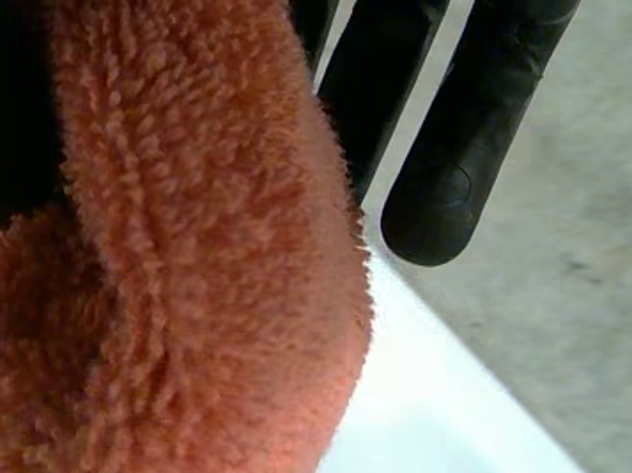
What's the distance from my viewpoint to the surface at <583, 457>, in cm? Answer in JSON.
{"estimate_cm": 58.9}
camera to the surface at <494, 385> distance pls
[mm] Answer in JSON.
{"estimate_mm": 581}
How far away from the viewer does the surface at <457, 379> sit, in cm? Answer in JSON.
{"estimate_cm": 51.4}
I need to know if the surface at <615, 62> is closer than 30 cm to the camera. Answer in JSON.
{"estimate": false}
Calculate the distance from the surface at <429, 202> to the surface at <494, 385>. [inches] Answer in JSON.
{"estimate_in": 19.4}
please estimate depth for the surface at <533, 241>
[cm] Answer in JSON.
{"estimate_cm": 58.2}
